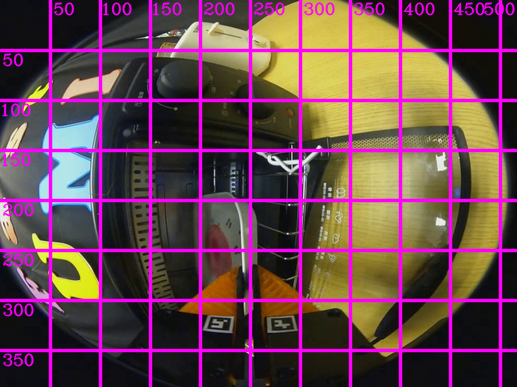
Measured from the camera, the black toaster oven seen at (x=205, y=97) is 99 millimetres away.
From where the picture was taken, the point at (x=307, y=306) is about 76 millimetres away.
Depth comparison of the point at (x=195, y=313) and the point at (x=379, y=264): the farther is the point at (x=379, y=264).
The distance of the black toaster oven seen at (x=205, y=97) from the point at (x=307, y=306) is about 167 millimetres.
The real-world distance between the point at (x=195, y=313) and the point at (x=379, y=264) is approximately 149 millimetres.
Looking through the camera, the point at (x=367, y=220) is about 126 millimetres away.
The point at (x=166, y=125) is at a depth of 93 millimetres.
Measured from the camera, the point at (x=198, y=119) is 100 millimetres away.
